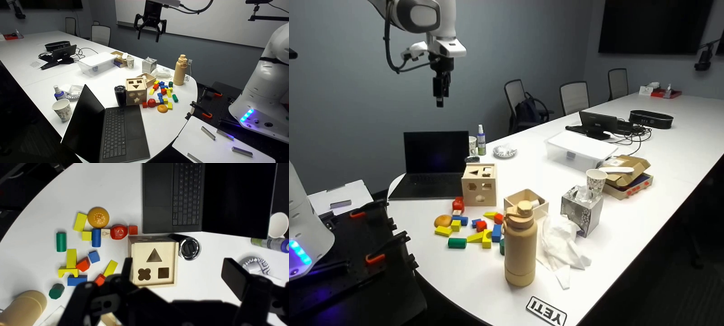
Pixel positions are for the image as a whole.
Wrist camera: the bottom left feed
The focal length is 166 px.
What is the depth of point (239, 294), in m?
0.133
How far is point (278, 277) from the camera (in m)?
0.763
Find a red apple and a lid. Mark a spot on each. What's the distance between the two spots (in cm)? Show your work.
Red apple: at (119, 231), depth ≈ 53.6 cm
Lid: at (154, 265), depth ≈ 49.0 cm
Difference across the image ≈ 15.2 cm
Depth difference = 53.6 - 49.0 = 4.6 cm
Straight-line distance = √(difference across the image² + depth difference²) = √(15.2² + 4.6²) = 15.9 cm
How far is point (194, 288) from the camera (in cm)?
69.1
